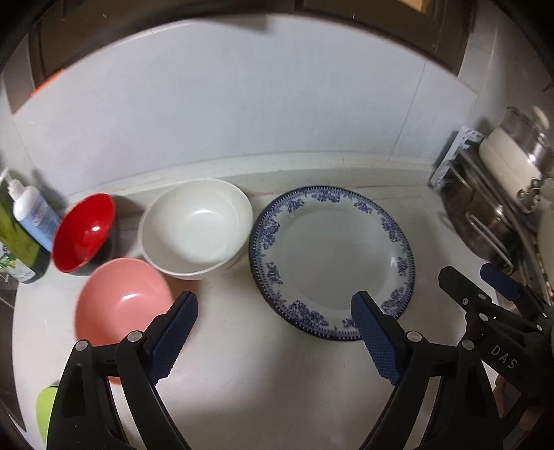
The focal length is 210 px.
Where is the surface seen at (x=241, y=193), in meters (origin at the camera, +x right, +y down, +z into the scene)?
(-0.038, -0.047, 0.235)

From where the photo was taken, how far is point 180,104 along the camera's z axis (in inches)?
7.23

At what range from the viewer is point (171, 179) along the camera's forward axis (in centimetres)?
25.7

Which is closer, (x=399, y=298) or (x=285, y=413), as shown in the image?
(x=285, y=413)

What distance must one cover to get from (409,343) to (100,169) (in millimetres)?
353

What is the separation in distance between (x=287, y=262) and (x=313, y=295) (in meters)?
0.050

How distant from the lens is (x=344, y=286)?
0.768ft

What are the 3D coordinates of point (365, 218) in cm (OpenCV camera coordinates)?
(13.0, -2.4, 28.7)

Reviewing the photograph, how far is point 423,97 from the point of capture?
20.9 cm

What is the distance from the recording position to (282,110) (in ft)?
0.720

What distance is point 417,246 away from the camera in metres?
0.273

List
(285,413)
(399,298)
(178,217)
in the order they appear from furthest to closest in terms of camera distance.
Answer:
(178,217)
(399,298)
(285,413)

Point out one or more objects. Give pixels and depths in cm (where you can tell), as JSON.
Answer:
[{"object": "green soap bottle", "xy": [14, 242]}, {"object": "lime-green plate", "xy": [47, 412]}, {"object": "white pump bottle", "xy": [33, 215]}, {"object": "pink bowl", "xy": [121, 305], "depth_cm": 18.3}, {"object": "red bowl", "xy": [83, 232]}, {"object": "white bowl", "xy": [197, 228], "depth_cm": 26.0}]

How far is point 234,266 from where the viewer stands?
0.242 metres

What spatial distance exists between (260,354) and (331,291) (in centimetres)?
10.5

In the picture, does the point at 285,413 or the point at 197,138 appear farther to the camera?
the point at 197,138

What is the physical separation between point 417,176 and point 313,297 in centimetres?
32.0

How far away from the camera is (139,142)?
0.205 metres
